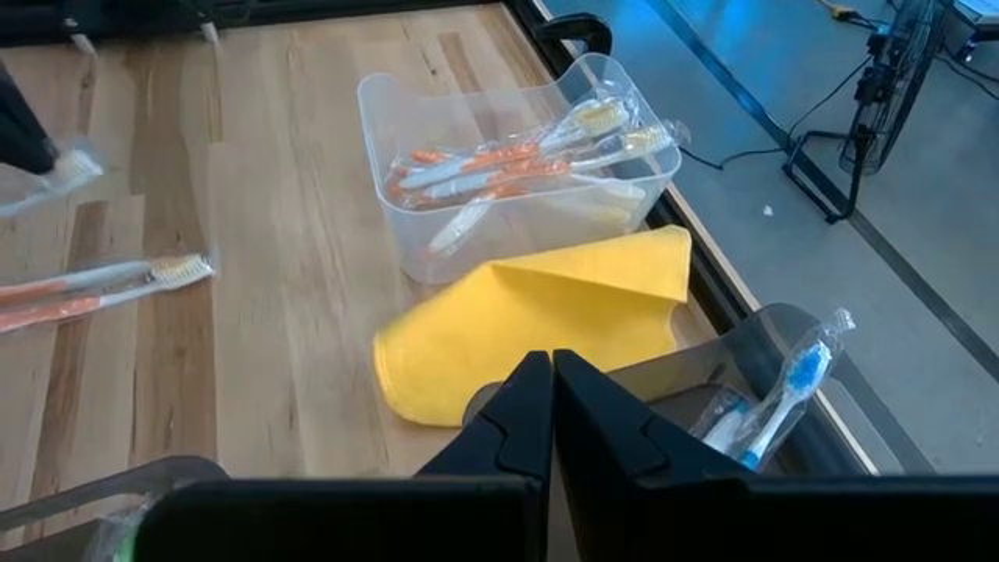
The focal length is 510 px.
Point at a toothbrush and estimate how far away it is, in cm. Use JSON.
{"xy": [806, 375], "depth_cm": 24.5}
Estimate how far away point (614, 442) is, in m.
0.065
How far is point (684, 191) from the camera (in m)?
1.738
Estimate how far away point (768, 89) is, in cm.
218.0
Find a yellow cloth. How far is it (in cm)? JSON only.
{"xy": [587, 297], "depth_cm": 32.6}
